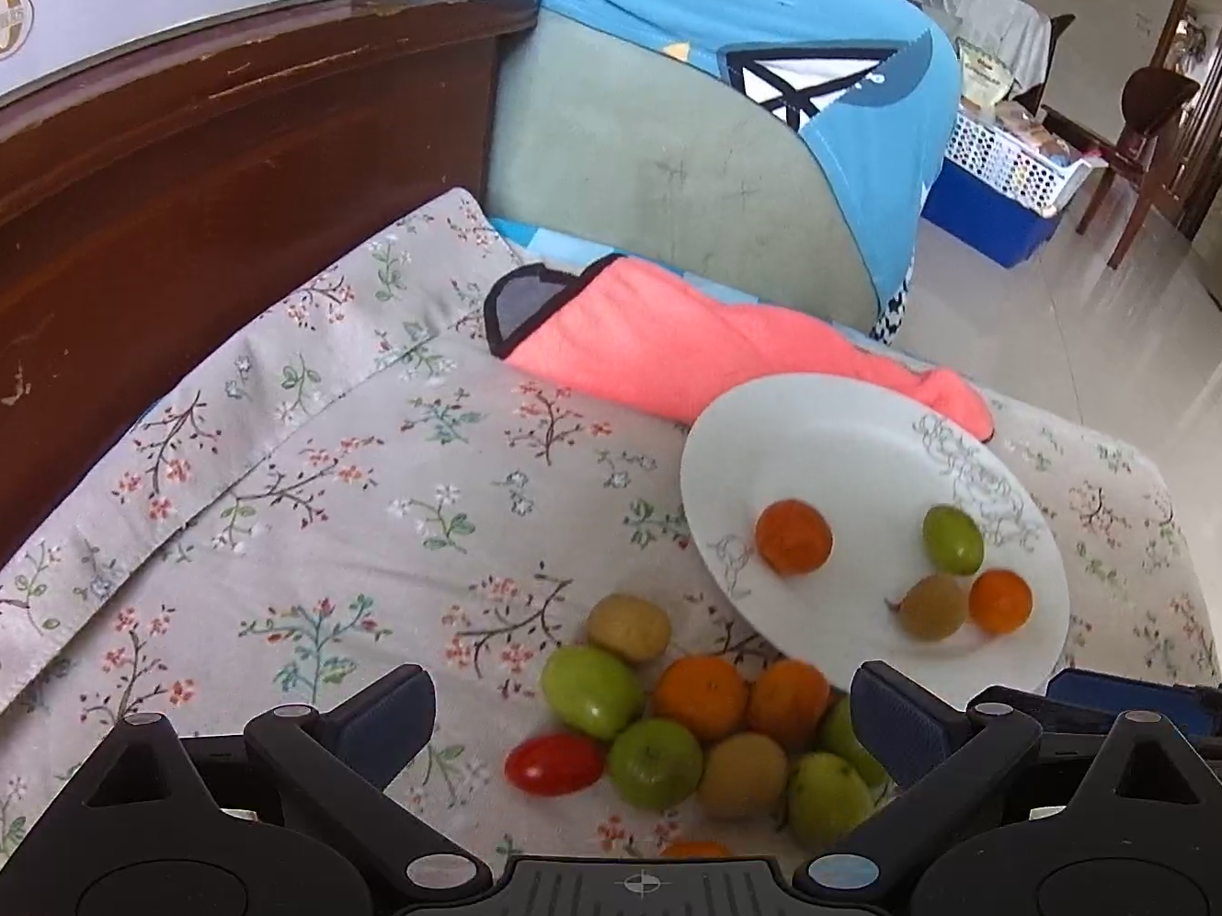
Checking the orange located at (702, 694) against the white plate located at (855, 449), the one with less depth is the orange.
The green fruit located at (589, 690) is at a depth of 8 inches.
